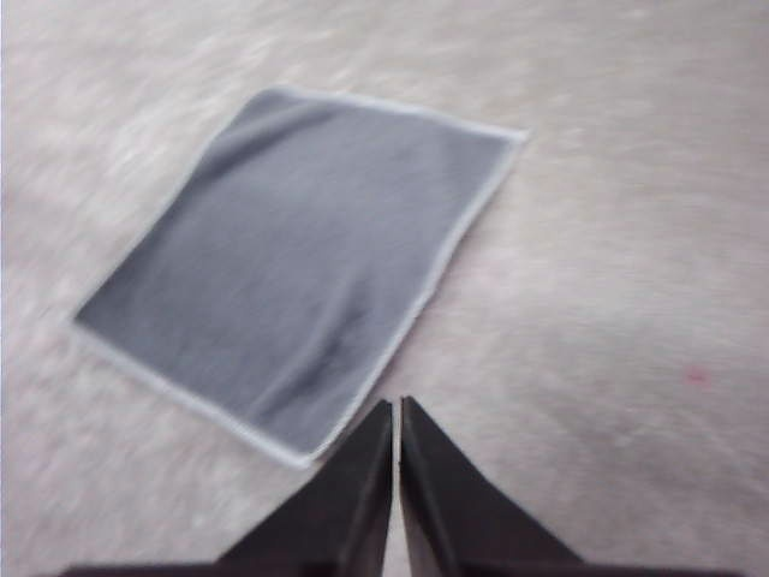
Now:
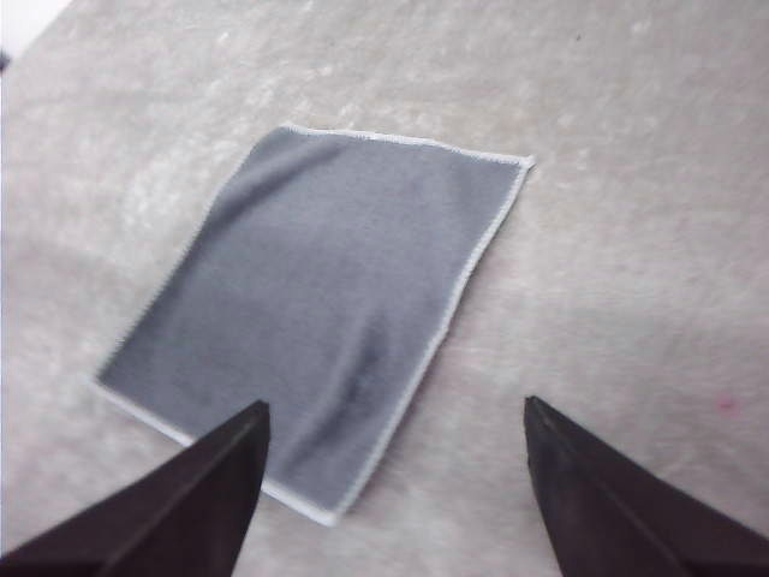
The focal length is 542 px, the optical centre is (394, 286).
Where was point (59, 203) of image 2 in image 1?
[39, 147]
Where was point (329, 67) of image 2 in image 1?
[328, 31]
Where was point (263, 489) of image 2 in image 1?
[237, 433]
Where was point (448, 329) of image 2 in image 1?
[433, 293]
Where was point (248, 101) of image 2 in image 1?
[241, 59]
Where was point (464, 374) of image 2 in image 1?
[446, 335]
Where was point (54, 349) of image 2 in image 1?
[27, 291]
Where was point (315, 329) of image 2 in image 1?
[299, 286]
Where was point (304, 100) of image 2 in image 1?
[299, 62]
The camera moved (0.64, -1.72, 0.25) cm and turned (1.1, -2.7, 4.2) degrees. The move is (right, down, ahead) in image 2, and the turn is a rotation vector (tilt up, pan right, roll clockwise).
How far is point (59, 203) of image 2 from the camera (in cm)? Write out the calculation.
Match in image 1: (39, 147)
Lens distortion: small
Without the rotation = (39, 147) rotated by (-1.1, 2.7, -4.2) degrees = (67, 186)
Parallax in y = 186 − 203 = -17 px
Pixels from centre = 186 − 286 = -100 px
Depth = (focal length × move down − pixels from centre × move ahead) / parallax = (542 × (-1.72) − (-100) × 0.25) / (-17) = (-932.24 − (-25)) / (-17) = -907.24 / (-17) = 53.4 cm
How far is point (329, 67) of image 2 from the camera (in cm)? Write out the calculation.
Match in image 1: (328, 31)
Lens distortion: small
Without the rotation = (328, 31) rotated by (-1.1, 2.7, -4.2) degrees = (336, 49)
Parallax in y = 49 − 67 = -18 px
Pixels from centre = 49 − 286 = -237 px
Depth = (focal length × move down − pixels from centre × move ahead) / parallax = (542 × (-1.72) − (-237) × 0.25) / (-18) = (-932.24 − (-59.25)) / (-18) = -872.99 / (-18) = 48.5 cm
